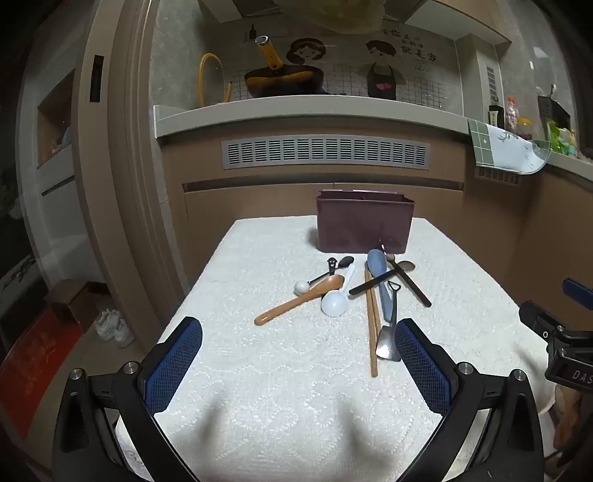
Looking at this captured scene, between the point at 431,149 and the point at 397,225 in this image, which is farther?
the point at 431,149

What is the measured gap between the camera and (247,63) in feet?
2.79

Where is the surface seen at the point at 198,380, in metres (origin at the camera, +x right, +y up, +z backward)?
(-0.101, -0.134, -0.190)

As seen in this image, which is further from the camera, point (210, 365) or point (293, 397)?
point (210, 365)

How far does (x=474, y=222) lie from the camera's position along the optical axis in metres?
0.62

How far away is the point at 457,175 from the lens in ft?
1.83

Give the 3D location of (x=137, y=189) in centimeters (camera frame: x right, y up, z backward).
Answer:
(-41.9, 15.8, -47.6)

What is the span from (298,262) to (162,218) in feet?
1.52

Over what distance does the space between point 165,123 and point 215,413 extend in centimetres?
67.8

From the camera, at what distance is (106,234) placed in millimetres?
433

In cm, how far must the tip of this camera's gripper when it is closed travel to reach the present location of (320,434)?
12.0

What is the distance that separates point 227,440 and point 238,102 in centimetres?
64.0

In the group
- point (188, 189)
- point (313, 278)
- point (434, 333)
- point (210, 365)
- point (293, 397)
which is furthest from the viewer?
point (188, 189)

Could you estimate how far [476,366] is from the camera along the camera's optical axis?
172mm

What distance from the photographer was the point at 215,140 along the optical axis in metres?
0.55

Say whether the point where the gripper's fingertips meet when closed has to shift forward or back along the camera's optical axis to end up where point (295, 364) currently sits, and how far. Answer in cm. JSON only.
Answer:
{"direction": "forward", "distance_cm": 8.4}

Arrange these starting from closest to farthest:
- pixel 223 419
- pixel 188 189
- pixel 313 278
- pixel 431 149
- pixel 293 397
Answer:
pixel 223 419
pixel 293 397
pixel 313 278
pixel 431 149
pixel 188 189

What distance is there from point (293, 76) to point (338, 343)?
76.4 centimetres

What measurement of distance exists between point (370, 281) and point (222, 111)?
52.8cm

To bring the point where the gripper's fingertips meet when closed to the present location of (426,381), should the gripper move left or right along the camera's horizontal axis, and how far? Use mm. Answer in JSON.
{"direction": "right", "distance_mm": 51}

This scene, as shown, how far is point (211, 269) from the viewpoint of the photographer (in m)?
0.39

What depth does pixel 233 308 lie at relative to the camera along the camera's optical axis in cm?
29.7

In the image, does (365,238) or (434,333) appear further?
(365,238)

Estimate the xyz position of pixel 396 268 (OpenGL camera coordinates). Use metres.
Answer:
(0.166, -0.031, -0.354)

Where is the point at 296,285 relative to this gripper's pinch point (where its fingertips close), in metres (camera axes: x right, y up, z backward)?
(0.000, -0.016, -0.189)

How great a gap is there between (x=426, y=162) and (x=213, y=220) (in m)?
0.65

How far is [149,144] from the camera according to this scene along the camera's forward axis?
18.73 inches
